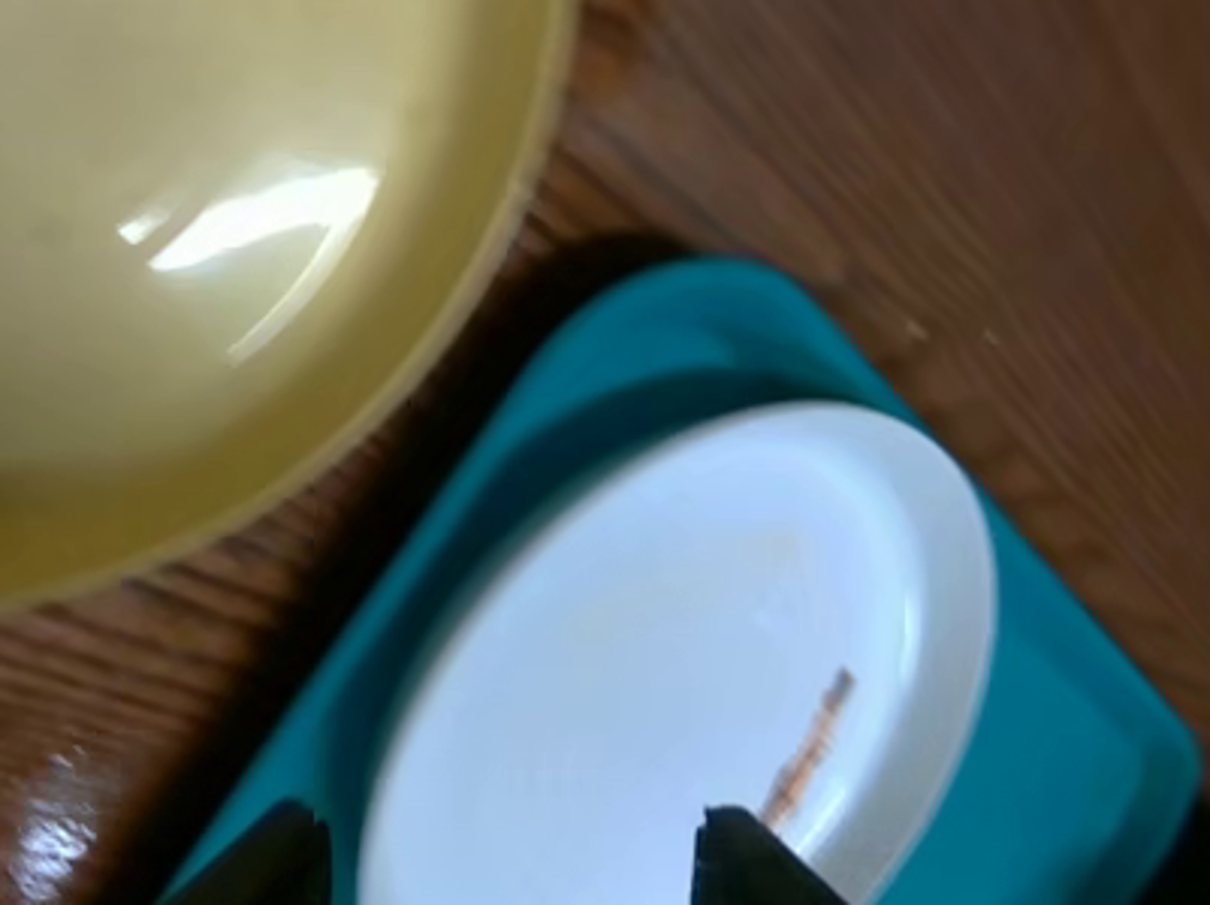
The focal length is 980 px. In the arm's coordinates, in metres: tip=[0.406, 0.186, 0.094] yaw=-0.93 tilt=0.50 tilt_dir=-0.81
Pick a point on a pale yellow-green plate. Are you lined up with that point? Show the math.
Pale yellow-green plate: at (28, 230)
Going straight down, the gripper lands at: (237, 497)
Gap right in the picture: about -0.027 m
Gap up in the picture: about 0.049 m
Picture right, in the arm's axes = (cos(yaw), sin(yaw)) = (cos(-0.93), sin(-0.93)) = (0.598, -0.802)
Picture up, in the arm's axes = (-sin(yaw), cos(yaw)) = (0.802, 0.598)
Move = gap right * picture right + gap up * picture up = -0.027 * (0.598, -0.802) + 0.049 * (0.802, 0.598) = (0.023, 0.051) m
New position = tip + move = (0.406, 0.186) + (0.023, 0.051) = (0.429, 0.237) m
Distance to move = sqrt(0.023^2 + 0.051^2) = 0.056 m
Lined up (within 0.02 m)? 0.056 >= 0.02, so no
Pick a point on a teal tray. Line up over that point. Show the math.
Teal tray: at (704, 339)
Going straight down, the gripper lands at: (237, 497)
Gap right in the picture: about 0.101 m
Gap up in the picture: about 0.020 m
Picture right, in the arm's axes = (cos(yaw), sin(yaw)) = (cos(-0.93), sin(-0.93)) = (0.598, -0.802)
Picture up, in the arm's axes = (-sin(yaw), cos(yaw)) = (0.802, 0.598)
Move = gap right * picture right + gap up * picture up = 0.101 * (0.598, -0.802) + 0.020 * (0.802, 0.598) = (0.076, -0.069) m
New position = tip + move = (0.406, 0.186) + (0.076, -0.069) = (0.482, 0.117) m
Distance to move = sqrt(0.076^2 + (-0.069)^2) = 0.103 m
Lined up already (within 0.02 m)? 0.103 >= 0.02, so no
